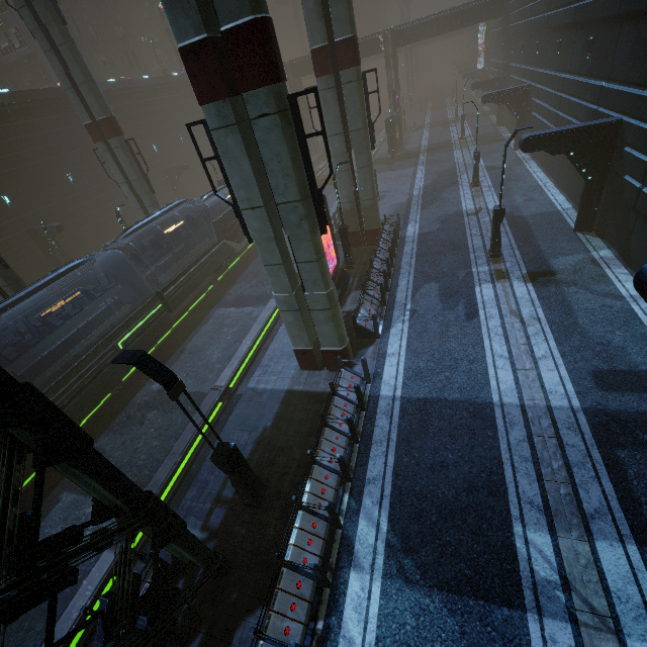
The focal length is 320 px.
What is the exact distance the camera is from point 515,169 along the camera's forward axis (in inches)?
1016

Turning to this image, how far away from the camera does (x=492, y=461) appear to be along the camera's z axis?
8.62 metres

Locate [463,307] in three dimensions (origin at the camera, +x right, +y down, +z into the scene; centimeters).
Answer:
(600, -67, 1386)

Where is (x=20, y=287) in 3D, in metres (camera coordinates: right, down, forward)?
(-14.57, -1.73, 15.56)

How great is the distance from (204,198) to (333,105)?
1101cm

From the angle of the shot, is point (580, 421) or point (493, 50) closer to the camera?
point (580, 421)

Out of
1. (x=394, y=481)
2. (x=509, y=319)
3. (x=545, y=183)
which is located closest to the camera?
(x=394, y=481)

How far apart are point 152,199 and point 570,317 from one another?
25.3 metres

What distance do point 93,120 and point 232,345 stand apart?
54.8 feet

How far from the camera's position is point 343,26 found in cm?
1431

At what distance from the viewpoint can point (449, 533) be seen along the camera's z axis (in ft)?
24.9

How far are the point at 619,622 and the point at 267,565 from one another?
23.3 ft

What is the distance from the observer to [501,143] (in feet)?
107

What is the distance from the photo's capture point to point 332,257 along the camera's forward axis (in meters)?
16.8

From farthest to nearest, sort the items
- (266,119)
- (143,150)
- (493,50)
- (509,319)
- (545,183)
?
(493,50) > (143,150) > (545,183) > (509,319) > (266,119)

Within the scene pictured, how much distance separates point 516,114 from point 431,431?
103 ft

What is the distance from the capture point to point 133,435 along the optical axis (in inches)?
547

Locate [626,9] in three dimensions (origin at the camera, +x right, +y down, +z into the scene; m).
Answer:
(12.18, -12.63, 13.02)

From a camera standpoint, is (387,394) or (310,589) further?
(387,394)

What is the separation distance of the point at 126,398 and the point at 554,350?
60.5 ft

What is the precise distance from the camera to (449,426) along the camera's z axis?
971cm

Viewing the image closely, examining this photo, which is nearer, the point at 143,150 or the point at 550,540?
the point at 550,540

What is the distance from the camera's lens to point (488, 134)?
36438 millimetres
